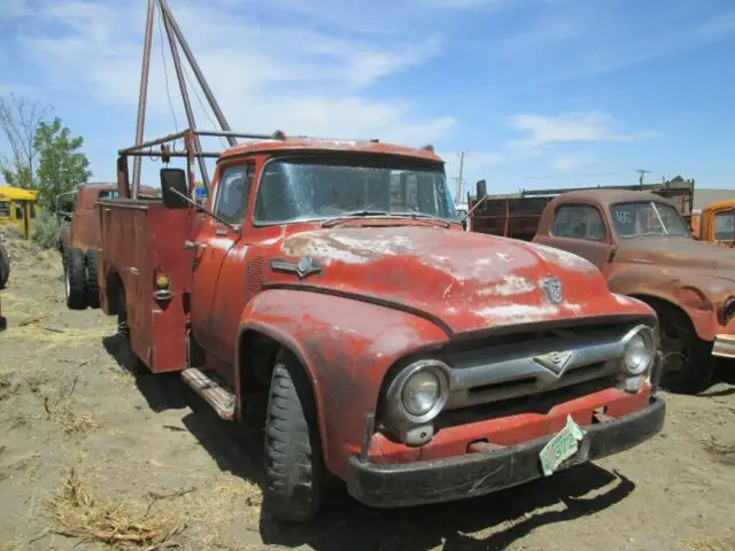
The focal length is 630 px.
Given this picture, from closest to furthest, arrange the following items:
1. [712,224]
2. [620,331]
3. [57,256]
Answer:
[620,331] < [712,224] < [57,256]

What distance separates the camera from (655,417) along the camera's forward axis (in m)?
3.30

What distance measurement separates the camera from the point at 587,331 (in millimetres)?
3221

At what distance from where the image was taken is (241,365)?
11.9 feet

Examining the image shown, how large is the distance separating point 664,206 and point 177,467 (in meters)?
5.85

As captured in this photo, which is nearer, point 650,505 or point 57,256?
point 650,505

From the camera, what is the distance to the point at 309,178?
404 centimetres

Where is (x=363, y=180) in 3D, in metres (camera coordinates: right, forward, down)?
(-0.03, 4.20, -0.63)

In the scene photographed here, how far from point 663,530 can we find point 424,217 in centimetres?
233

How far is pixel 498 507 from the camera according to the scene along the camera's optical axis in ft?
11.4

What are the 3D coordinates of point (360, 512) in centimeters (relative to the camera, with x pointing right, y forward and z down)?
(-4, 345, 130)

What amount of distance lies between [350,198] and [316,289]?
3.23ft

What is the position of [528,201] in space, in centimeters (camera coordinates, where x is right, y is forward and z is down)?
(256, 996, -117)

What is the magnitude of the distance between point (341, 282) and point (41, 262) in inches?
661

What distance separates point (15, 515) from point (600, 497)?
326cm

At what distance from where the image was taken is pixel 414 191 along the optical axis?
14.5 ft

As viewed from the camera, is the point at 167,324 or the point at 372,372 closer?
the point at 372,372

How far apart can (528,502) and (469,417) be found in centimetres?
100

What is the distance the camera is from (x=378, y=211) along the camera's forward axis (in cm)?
416

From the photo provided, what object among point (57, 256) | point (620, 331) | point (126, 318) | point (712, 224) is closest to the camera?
point (620, 331)

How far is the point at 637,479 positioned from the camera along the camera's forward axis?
12.7ft

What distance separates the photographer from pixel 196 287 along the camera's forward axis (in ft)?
15.2
